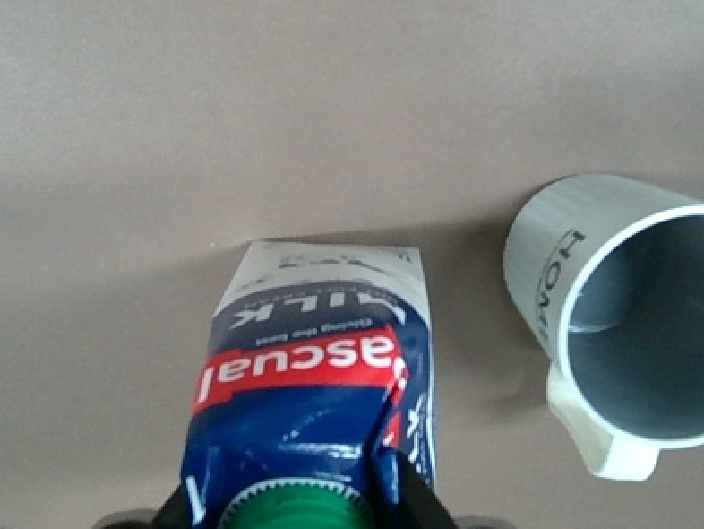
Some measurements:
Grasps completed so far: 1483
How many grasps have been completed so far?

So far, 1483 grasps have been completed.

Guess how far the spot at pixel [480, 266] is from the lens. In centimeters, please. Digits only.

31.5

What depth would a depth sensor at the camera report for the spot at pixel [529, 151]? In centimeters, please. Digits only.

30.2

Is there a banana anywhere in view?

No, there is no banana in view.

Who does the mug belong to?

I can't tell from the photo.

Depth comparison between the spot at pixel [645, 242] and the spot at pixel [575, 226]: which is farther?

spot at pixel [645, 242]

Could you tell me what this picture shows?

A blue, red and white milk carton with a green cap is in front of the camera, with a white mug lying to its right on a plain brownish-grey surface.

